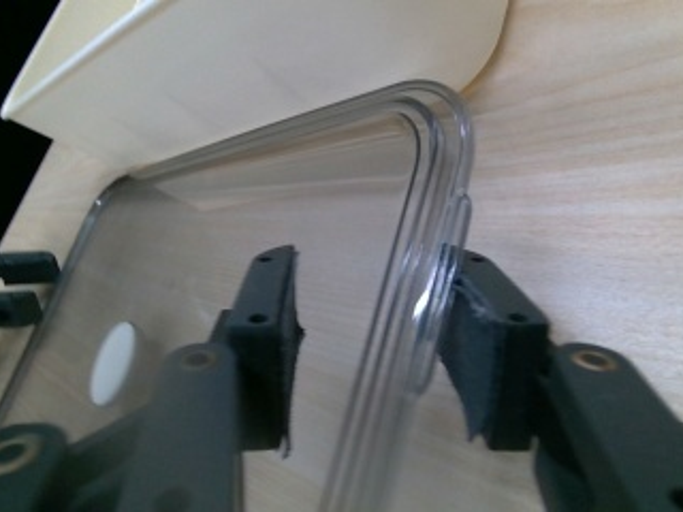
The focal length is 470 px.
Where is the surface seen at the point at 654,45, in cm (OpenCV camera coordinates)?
(7.7, -5.2, 11.5)

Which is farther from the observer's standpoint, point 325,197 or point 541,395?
point 325,197

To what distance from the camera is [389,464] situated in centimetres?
11.0

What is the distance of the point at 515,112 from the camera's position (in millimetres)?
133

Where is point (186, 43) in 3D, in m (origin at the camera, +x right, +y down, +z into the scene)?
(-0.048, -0.067, 0.143)

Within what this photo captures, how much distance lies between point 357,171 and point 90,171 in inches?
11.88

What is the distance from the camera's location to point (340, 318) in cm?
13.4

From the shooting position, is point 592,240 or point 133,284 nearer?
point 592,240

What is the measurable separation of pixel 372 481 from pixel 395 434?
12 millimetres

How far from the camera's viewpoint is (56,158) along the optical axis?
47.9 centimetres

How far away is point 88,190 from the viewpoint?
35.5 centimetres

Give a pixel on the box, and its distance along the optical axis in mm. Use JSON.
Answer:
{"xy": [248, 62], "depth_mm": 146}

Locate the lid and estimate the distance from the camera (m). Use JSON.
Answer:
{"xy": [227, 214], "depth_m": 0.208}

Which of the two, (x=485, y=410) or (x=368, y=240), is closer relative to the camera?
(x=485, y=410)

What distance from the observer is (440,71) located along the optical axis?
0.14 metres

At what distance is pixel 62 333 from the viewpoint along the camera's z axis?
0.28 meters

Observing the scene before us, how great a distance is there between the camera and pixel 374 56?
13.1 cm

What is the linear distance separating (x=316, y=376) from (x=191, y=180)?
5.86 inches

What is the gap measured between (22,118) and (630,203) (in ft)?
0.95
